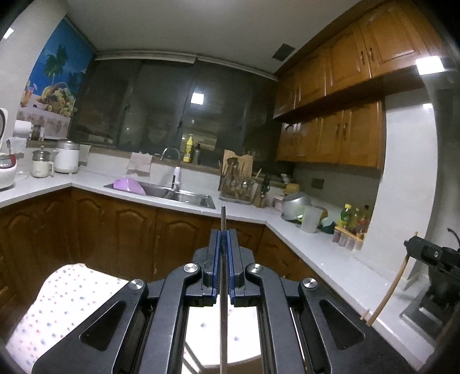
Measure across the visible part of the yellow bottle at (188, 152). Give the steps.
True span ≈ 23.6 cm
Endpoints: (186, 162), (192, 137)
Apparent span = √((192 − 186)² + (162 − 137)²) = 26 px
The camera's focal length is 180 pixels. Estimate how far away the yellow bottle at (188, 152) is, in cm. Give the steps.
Distance = focal length × true span / apparent span = 180 × 23.6 / 26 = 163.4 cm
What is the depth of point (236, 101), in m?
1.729
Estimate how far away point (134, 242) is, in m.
1.064
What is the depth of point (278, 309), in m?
0.052
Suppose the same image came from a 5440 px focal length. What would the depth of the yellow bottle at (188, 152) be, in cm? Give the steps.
Distance = focal length × true span / apparent span = 5440 × 23.6 / 26 = 4937.8 cm
